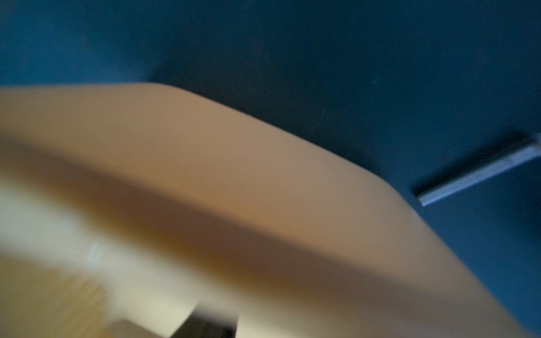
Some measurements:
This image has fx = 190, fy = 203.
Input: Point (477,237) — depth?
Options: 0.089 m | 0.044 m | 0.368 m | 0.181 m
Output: 0.089 m
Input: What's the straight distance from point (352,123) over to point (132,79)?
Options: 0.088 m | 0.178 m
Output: 0.088 m
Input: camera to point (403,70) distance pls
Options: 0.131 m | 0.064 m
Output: 0.064 m
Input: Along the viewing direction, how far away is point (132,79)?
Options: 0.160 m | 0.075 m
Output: 0.075 m
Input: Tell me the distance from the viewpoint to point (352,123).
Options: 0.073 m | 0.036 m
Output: 0.073 m
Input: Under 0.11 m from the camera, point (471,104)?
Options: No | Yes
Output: Yes
